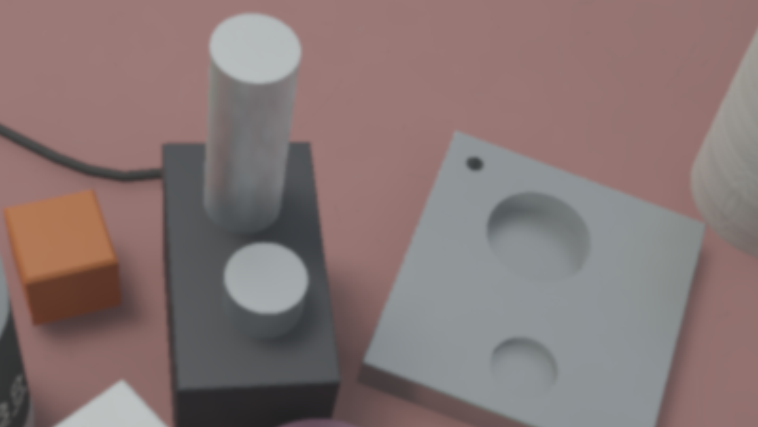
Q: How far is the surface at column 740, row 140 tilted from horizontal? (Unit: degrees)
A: 87
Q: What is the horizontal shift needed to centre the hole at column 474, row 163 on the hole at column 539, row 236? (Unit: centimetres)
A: 3.6
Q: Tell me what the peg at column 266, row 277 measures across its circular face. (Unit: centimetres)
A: 2.2
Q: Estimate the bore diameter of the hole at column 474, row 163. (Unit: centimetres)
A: 0.7
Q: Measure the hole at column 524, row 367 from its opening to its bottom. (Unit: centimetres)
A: 0.5
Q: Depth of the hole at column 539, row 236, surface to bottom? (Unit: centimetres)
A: 1.1
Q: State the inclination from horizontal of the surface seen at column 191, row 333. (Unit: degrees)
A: 0
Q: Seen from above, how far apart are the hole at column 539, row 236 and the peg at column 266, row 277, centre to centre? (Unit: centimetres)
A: 11.6
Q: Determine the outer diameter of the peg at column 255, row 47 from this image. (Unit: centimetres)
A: 2.2
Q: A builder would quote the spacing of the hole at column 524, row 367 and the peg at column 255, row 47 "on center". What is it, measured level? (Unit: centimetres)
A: 9.8
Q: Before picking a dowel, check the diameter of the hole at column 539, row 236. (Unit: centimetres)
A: 3.8
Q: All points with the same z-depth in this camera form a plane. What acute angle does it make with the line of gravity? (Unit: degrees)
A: 54
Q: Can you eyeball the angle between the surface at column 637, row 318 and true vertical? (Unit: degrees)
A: 90
